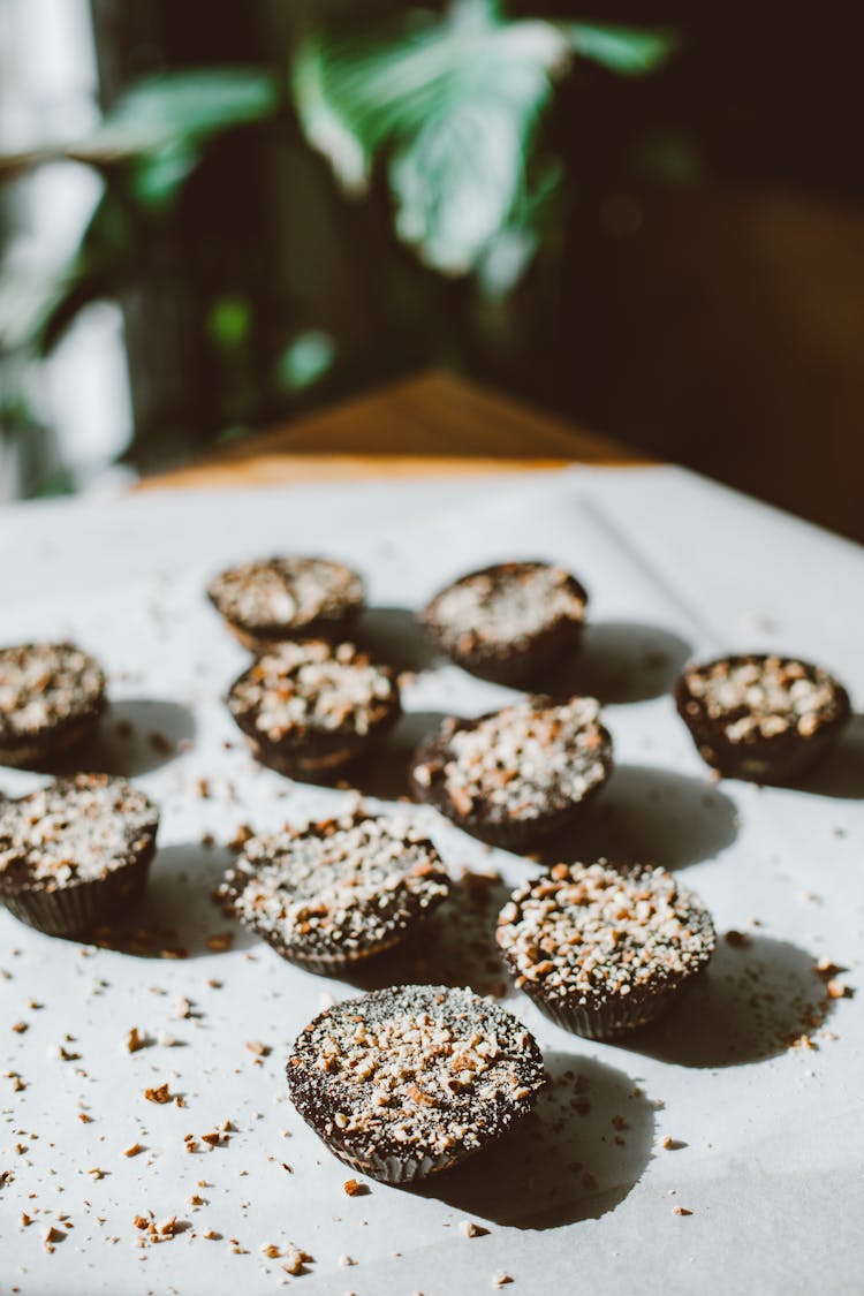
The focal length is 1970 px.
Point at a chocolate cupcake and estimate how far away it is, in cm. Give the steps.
Location: (415, 1078)
Opposite edges: (290, 1091), (542, 1066)
Size in the image = √((542 − 290)² + (1091 − 1066)²) = 253 px
True size ≈ 4.9 cm
Depth = focal length × true size / size in the image = 1970 × 4.9 / 253 = 38.2 cm
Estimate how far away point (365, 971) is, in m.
0.42
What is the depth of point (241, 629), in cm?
51.8
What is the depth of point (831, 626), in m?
0.53
